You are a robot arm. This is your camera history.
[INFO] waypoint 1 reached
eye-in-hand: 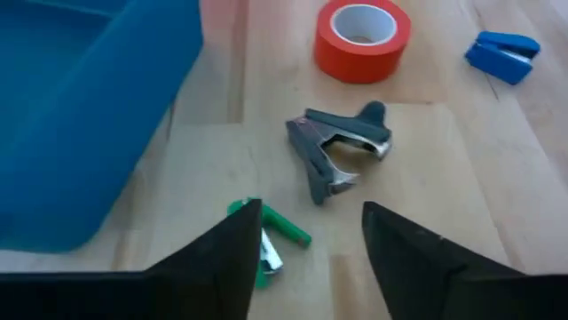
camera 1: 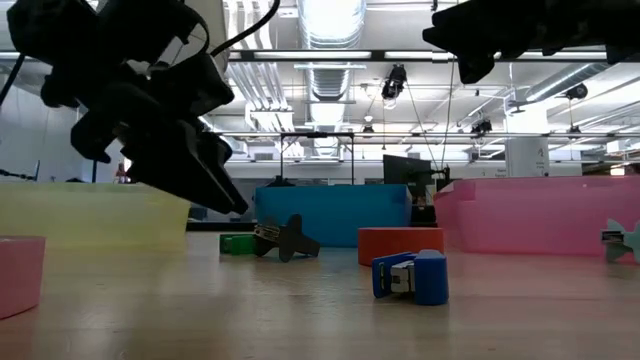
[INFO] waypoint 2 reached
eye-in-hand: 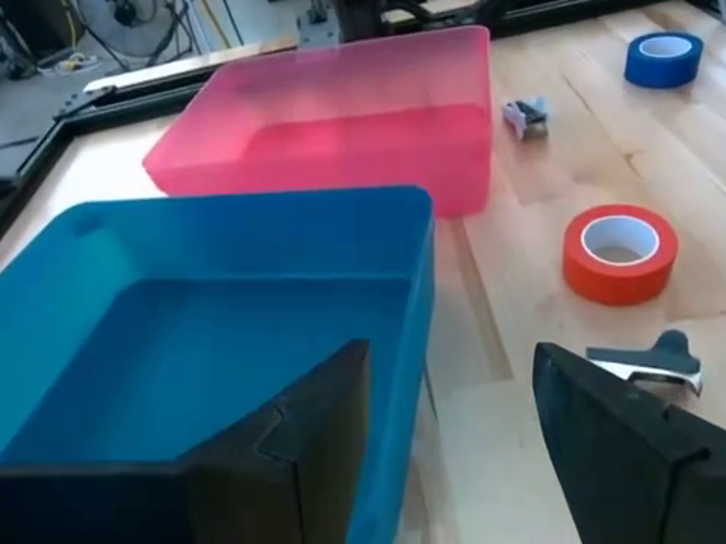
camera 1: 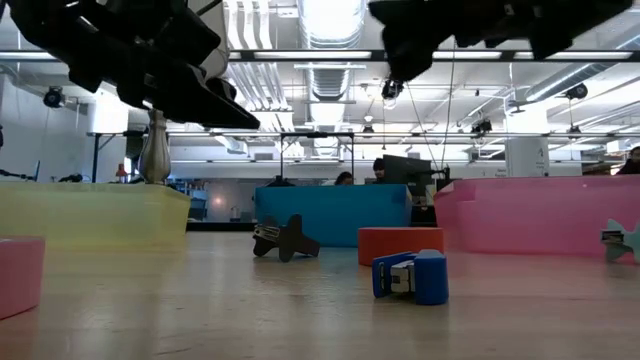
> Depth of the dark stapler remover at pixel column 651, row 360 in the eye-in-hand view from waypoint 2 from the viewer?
215 millimeters
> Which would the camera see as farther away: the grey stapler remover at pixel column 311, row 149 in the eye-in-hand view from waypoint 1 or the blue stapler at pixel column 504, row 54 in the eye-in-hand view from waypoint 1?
The blue stapler
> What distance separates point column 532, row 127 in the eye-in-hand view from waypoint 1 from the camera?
175 millimeters
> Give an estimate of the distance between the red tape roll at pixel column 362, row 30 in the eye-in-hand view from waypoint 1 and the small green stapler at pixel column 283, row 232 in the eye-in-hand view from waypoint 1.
150 millimeters
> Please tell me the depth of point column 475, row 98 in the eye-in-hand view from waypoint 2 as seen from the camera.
459 millimeters
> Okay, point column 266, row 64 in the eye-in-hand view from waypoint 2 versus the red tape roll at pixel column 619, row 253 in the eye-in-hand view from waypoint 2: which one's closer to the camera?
The red tape roll at pixel column 619, row 253 in the eye-in-hand view from waypoint 2
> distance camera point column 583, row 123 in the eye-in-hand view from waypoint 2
402 millimeters
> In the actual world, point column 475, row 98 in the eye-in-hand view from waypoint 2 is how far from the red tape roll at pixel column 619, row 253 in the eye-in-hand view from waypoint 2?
242 millimeters
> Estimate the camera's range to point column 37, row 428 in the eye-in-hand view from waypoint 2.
302 millimeters
